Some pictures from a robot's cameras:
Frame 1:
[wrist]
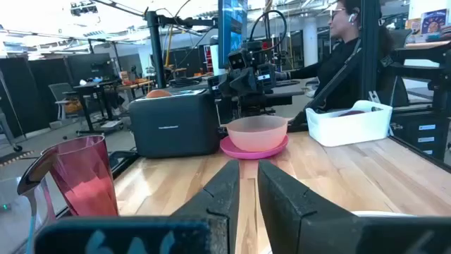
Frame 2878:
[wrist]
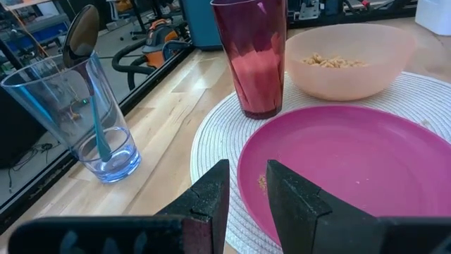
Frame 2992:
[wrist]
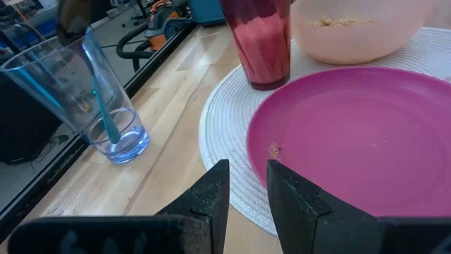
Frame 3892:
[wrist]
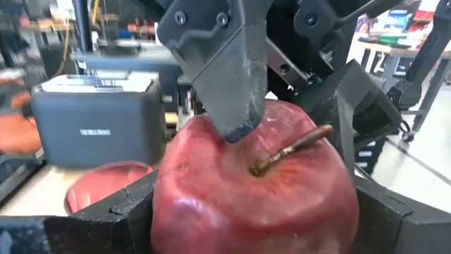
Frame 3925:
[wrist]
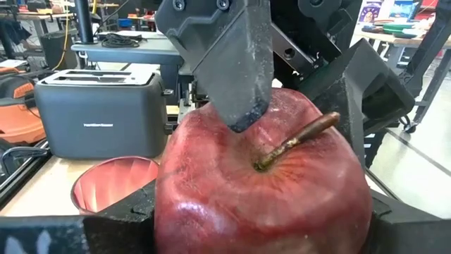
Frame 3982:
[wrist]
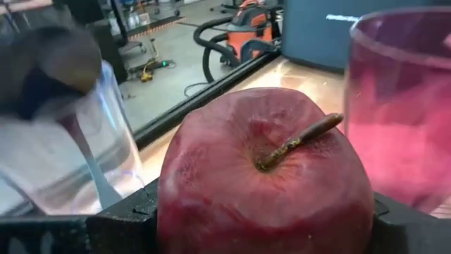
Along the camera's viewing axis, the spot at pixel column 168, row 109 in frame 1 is 61.8 cm out.
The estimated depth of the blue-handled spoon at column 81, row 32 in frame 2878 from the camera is 19.3 cm.
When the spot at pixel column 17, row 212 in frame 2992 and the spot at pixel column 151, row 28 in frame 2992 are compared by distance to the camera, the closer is the spot at pixel column 17, row 212 in frame 2992.
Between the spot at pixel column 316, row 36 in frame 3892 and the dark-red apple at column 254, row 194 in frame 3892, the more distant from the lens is the spot at pixel column 316, row 36 in frame 3892.
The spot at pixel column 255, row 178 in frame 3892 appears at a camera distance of 6.6 cm.
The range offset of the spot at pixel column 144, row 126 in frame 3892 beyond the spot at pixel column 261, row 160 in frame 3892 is 39.4 cm.
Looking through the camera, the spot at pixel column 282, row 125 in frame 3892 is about 7.8 cm away.
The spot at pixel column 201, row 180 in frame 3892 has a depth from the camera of 6.3 cm.
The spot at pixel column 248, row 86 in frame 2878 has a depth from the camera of 30.2 cm.
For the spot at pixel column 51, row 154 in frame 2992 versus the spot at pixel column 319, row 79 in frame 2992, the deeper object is the spot at pixel column 51, row 154 in frame 2992.
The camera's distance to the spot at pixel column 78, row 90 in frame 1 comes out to 390.6 cm.
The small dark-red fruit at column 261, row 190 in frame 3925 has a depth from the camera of 5.8 cm.
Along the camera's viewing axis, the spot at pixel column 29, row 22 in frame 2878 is 332.3 cm out.
